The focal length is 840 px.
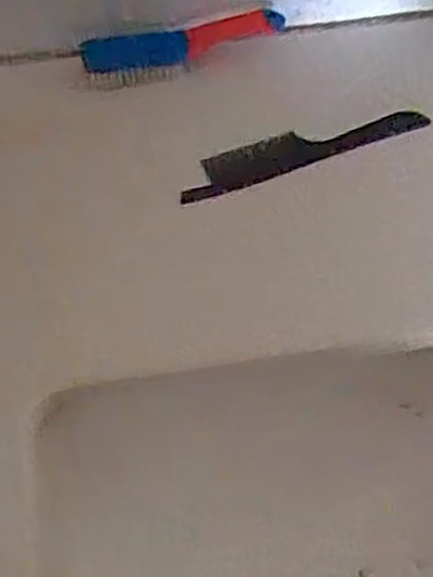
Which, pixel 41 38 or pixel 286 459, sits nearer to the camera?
pixel 286 459

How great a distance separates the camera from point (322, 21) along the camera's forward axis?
0.69 m

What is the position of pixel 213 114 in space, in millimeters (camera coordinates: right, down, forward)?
(-2, -138, 656)

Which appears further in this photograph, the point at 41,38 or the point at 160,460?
the point at 41,38

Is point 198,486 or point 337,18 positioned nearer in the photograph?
point 198,486

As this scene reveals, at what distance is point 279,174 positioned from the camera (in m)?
0.61

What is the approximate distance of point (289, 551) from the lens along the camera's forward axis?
586mm

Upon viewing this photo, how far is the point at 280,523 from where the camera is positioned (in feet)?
1.94

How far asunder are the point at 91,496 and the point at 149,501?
1.56 inches

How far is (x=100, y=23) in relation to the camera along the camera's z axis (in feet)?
2.21

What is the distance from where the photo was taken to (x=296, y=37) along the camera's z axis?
2.222ft

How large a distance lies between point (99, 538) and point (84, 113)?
31.1 cm

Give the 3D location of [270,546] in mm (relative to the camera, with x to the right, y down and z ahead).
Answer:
(38, 179, 586)

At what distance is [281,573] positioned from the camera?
0.58 metres

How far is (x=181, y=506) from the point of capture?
58.3 cm

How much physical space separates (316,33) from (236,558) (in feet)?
1.36

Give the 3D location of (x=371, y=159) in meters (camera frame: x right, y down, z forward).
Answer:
(0.117, -0.097, 0.620)

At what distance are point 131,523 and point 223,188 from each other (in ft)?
0.79

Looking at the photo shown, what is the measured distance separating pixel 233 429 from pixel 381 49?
1.093 ft

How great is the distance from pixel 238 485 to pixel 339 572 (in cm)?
9.1

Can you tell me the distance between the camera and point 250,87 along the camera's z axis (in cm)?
66.2
